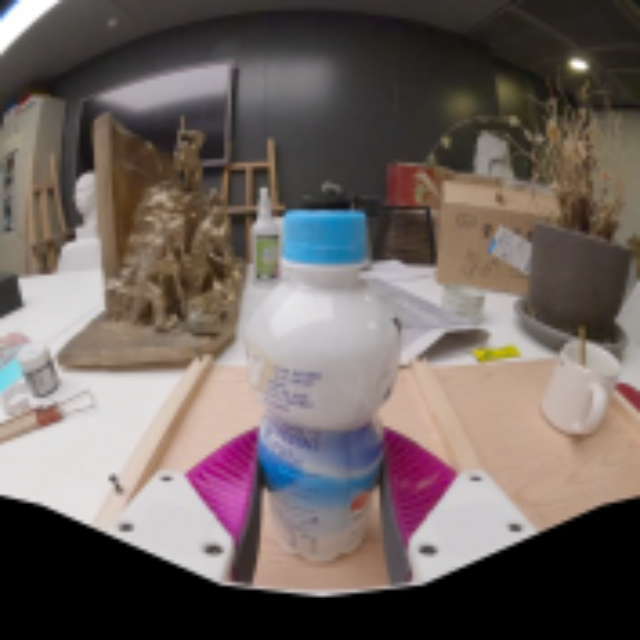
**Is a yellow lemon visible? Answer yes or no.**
No.

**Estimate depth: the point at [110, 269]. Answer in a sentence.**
I'd estimate 44.7 cm.

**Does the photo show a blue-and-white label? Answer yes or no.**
Yes.

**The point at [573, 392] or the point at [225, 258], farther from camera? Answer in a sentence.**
The point at [225, 258] is farther.

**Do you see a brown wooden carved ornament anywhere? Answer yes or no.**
Yes.

